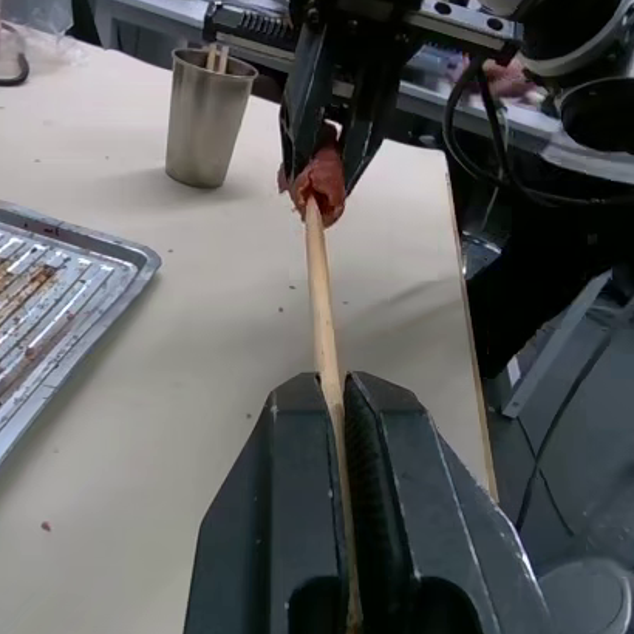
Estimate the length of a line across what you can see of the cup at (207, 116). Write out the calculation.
Actual span ≈ 5.3 cm
Endpoints: (170, 105), (241, 127)
Span in the image = √((241 − 170)² + (127 − 105)²) = 74 px
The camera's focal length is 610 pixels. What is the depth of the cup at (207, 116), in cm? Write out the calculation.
Depth = focal length × actual span / span in the image = 610 × 5.3 / 74 = 43.7 cm
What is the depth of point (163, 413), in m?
0.255
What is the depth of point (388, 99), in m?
0.210
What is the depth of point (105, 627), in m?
0.178
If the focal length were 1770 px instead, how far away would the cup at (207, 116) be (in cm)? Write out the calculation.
Depth = focal length × actual span / span in the image = 1770 × 5.3 / 74 = 126.8 cm
